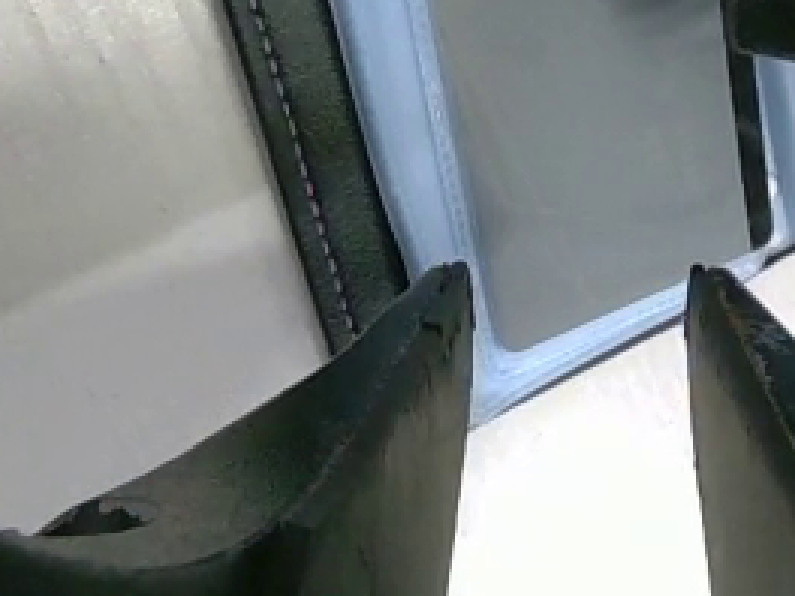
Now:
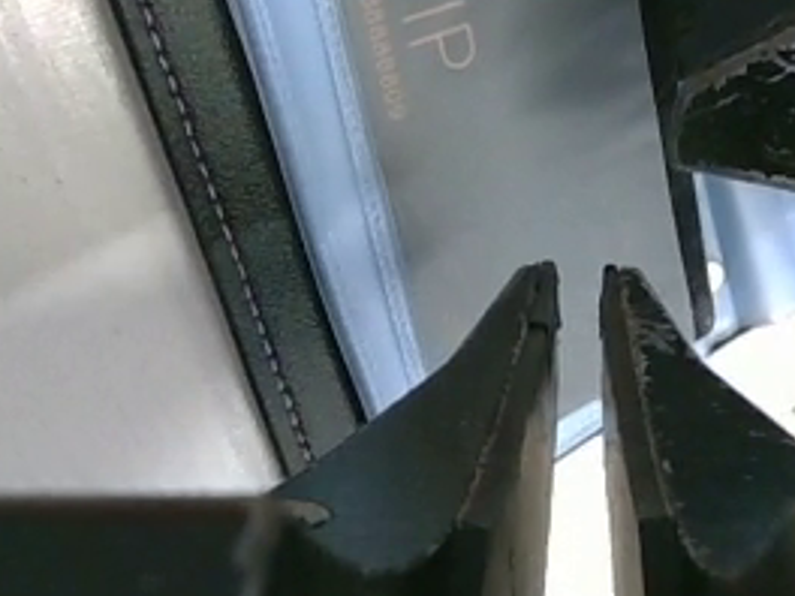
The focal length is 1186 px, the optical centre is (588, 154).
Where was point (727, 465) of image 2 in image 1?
on the gripper
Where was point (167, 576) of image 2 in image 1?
on the gripper
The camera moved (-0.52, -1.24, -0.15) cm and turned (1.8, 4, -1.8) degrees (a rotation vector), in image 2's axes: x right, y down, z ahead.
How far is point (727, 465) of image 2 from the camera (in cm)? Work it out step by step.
Match in image 1: it moves with the camera, so can't triangulate
Estimated depth ≈ 8.4 cm
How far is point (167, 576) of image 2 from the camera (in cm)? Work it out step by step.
Match in image 1: it moves with the camera, so can't triangulate
Estimated depth ≈ 3.2 cm
